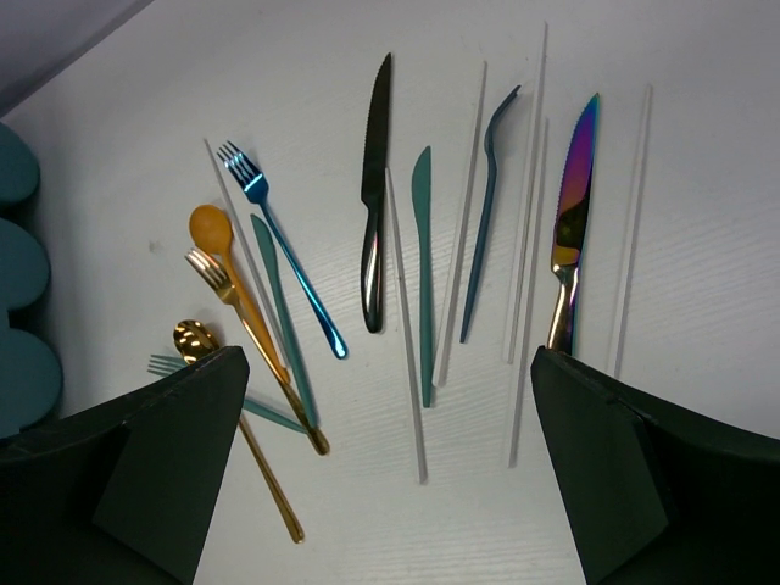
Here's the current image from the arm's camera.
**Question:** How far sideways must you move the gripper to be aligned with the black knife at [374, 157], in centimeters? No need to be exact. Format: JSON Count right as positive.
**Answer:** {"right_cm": -1}

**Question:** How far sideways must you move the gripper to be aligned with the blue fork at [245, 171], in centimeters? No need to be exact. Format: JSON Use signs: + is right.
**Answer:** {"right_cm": -12}

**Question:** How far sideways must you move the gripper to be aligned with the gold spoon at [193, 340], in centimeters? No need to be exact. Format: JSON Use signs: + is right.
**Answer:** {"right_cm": -17}

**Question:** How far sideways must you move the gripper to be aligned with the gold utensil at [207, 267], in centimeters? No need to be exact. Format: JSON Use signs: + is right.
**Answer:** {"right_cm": -16}

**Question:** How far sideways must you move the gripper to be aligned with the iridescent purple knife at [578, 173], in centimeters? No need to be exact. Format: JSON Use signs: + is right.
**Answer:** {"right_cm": 12}

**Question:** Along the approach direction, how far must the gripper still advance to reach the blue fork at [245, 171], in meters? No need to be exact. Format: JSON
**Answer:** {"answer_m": 0.27}

